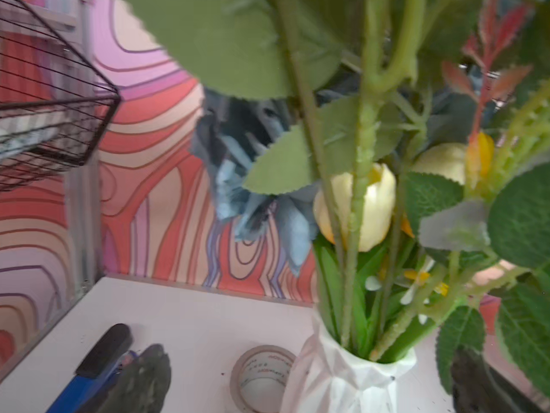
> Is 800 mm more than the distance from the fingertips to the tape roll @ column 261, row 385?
yes
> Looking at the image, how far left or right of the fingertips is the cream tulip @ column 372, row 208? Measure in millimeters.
27 mm to the right
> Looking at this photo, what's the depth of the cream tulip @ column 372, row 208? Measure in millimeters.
roughly 112 mm
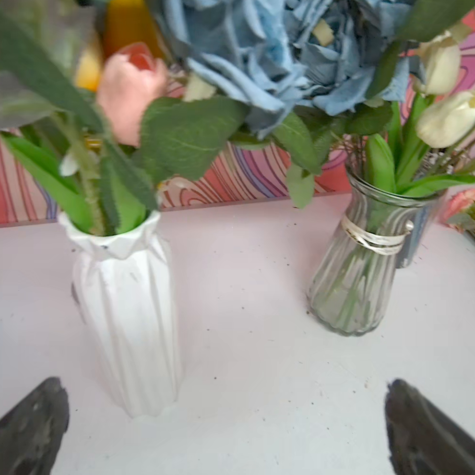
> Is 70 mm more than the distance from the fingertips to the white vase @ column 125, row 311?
no
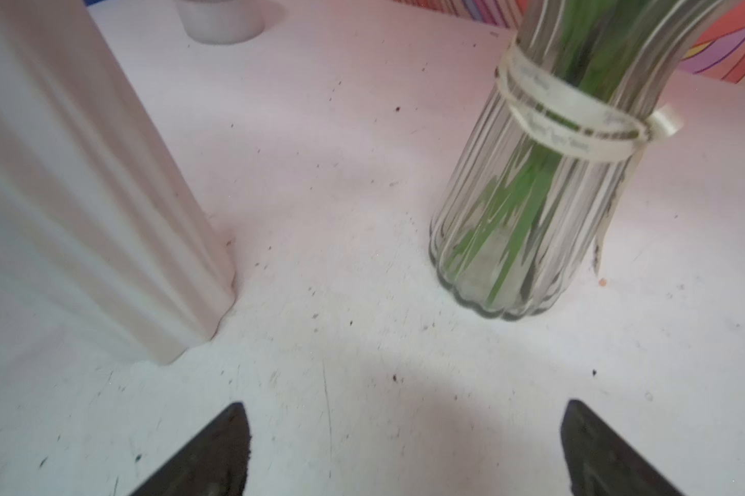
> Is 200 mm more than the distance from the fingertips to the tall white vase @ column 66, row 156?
yes
